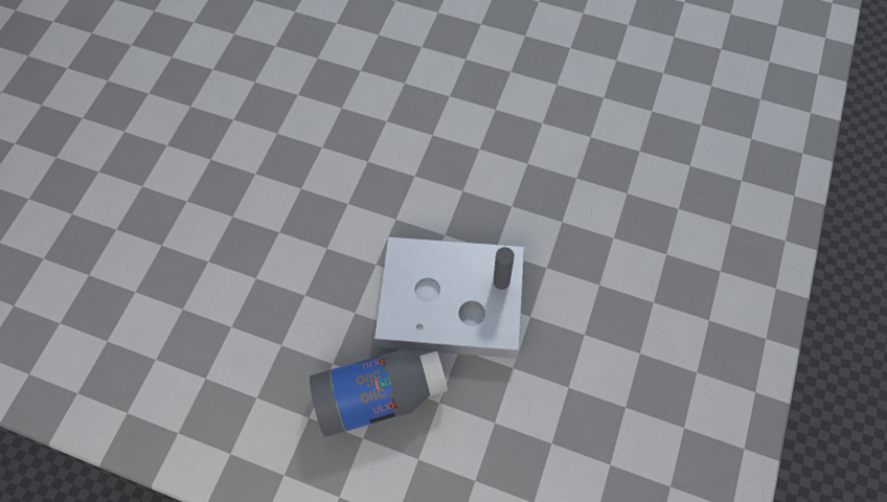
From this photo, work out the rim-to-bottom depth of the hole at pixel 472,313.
~1.4 cm
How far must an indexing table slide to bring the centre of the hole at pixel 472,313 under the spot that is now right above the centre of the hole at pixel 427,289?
~3.9 cm
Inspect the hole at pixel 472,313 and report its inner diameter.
~2.0 cm
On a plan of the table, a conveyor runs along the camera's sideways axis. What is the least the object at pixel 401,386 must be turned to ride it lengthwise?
~16 deg
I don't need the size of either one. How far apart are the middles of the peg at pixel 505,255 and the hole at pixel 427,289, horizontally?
~5.7 cm
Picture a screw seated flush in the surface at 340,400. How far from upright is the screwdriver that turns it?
~15 deg
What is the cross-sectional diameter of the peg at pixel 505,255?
~1.3 cm
